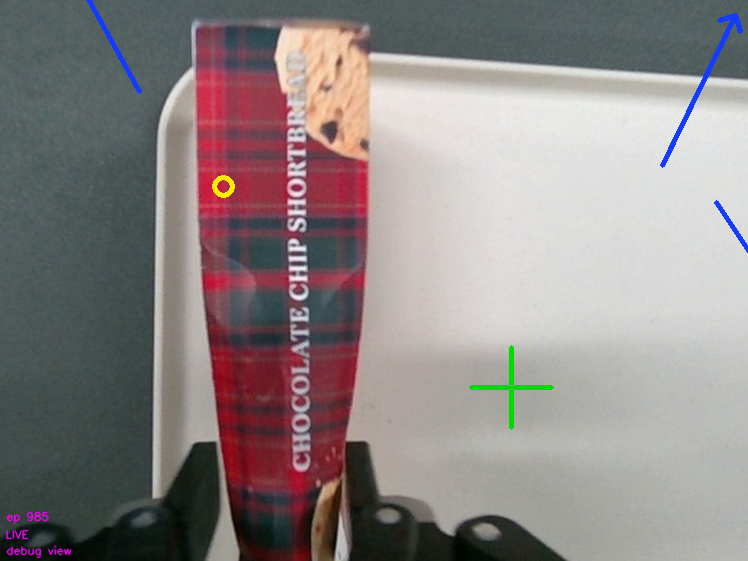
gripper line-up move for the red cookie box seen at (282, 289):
Right: 5 mm; up: 57 mm.
